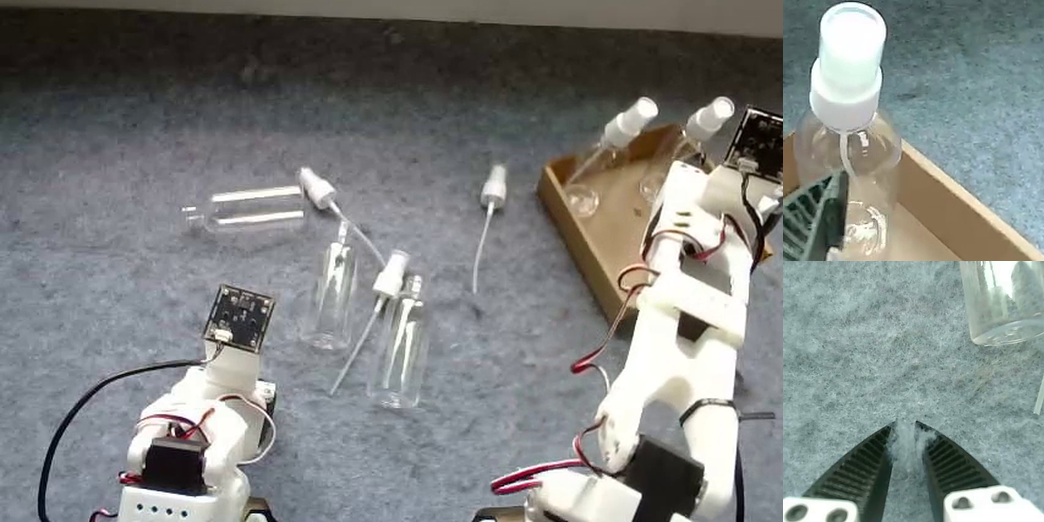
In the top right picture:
Q: Of the two, the cardboard box at (987, 238) and the point at (1003, 91), which one is farther back?
A) the point at (1003, 91)
B) the cardboard box at (987, 238)
A: A)
Q: Is the point at (970, 225) more in the foreground than the point at (845, 93)?
A) Yes
B) No
A: B)
Q: In this picture, how far from the camera is the point at (999, 26)?
A) 95 mm
B) 189 mm
C) 378 mm
A: C)
Q: Is the point at (1002, 248) nearer to the camera than the point at (915, 93), or the other way round?
A) the point at (1002, 248)
B) the point at (915, 93)
A: A)
Q: Compute the norm of the vector from the cardboard box at (987, 238) to the point at (1002, 248).
A: 8 mm
